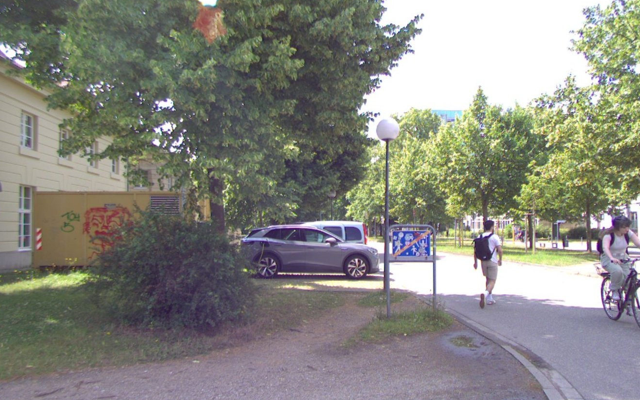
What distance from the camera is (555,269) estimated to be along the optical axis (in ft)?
54.6

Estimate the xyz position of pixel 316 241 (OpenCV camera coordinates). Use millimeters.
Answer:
(-98, 1247, 14783)

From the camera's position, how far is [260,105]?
672 centimetres

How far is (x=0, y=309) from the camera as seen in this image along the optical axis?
787 centimetres

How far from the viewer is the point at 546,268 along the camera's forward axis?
55.8 feet

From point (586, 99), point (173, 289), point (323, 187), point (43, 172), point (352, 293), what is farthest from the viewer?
point (323, 187)

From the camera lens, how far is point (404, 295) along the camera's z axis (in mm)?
11059

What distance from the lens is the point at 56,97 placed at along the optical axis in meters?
7.02

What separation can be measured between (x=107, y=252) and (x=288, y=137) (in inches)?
122

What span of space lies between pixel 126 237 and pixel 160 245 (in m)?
0.64

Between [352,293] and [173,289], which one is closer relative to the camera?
[173,289]

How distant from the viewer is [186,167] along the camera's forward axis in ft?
19.2

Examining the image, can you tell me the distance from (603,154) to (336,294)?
27.6 feet

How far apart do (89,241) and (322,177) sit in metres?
22.2

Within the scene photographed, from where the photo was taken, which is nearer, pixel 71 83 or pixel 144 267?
pixel 71 83

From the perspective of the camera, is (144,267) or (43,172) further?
(43,172)

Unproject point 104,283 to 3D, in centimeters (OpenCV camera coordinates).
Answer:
(-318, 118, 703)

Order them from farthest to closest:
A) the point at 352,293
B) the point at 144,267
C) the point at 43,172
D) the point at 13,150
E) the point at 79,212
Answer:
the point at 43,172
the point at 13,150
the point at 79,212
the point at 352,293
the point at 144,267

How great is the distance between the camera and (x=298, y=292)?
34.5 feet

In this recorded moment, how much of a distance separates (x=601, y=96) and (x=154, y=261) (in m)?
12.3

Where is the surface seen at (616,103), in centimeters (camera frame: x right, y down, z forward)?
(797, -249, 1308)

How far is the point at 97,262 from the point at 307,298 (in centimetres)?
436

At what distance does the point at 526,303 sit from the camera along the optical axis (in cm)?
976
